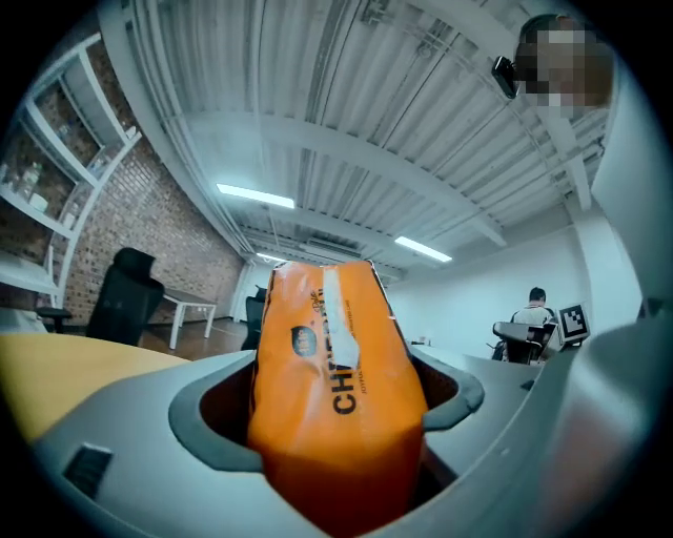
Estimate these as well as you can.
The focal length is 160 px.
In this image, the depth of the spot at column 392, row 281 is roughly 5.40 m.
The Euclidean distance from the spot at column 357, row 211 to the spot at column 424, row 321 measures 3.12 m.
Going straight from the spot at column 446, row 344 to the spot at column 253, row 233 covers 5.50 m.
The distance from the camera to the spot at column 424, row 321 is 3.62 m.
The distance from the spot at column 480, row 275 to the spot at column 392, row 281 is 3.07 m.
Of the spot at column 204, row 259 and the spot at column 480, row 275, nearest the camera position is the spot at column 480, row 275.
